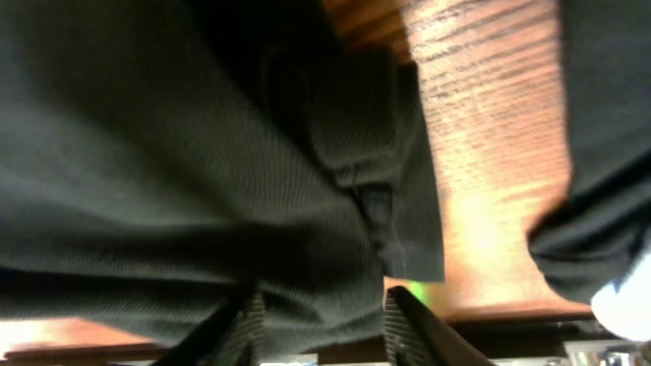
the black fabric at (586, 239) ahead of fingertips along the tool axis (millimetres) = 26
L/R offset from the gripper to the black fabric at (586, 239) (millimetres; positive means right) = 94
the black fabric at (586, 239) above/below tool axis (wrist cam) (millimetres; count down as positive) = -4
